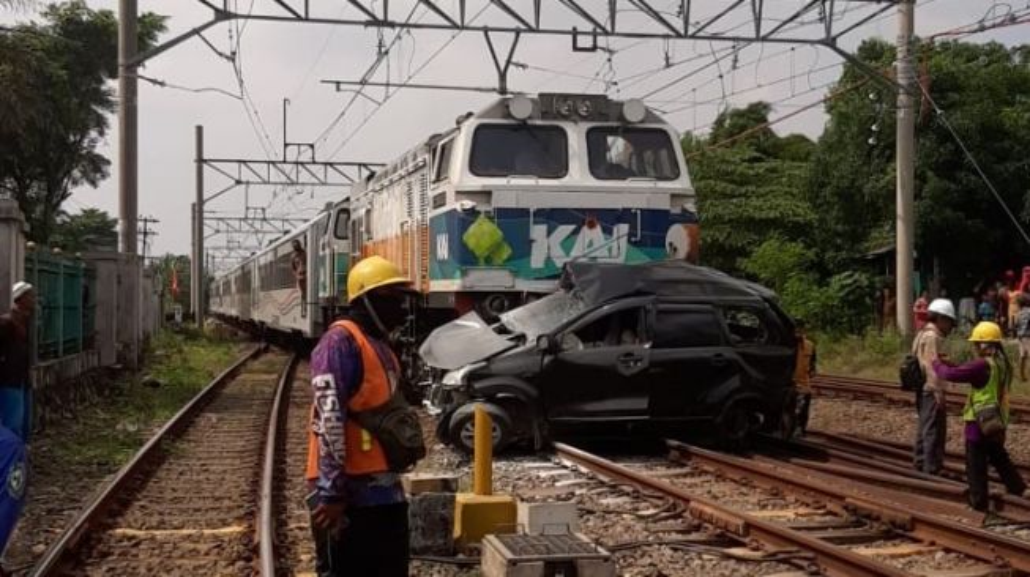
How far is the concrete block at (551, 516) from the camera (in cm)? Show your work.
Edges: (516, 518), (578, 518)
Physical span ~ 35.5 cm
Span in pixels = 578 - 516 = 62 px
Focal length ~ 1240 px
Depth = focal length * physical span / span in pixels = 1240 * 35.5 / 62 = 710.0 cm
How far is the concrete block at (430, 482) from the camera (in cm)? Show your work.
Edges: (403, 484), (458, 484)
Physical span ~ 33.7 cm
Span in pixels = 458 - 403 = 55 px
Depth = focal length * physical span / span in pixels = 1240 * 33.7 / 55 = 759.8 cm
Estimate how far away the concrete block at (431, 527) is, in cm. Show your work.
Edges: (431, 492), (431, 555)
Physical span ~ 37.3 cm
Span in pixels = 555 - 492 = 63 px
Depth = focal length * physical span / span in pixels = 1240 * 37.3 / 63 = 734.2 cm
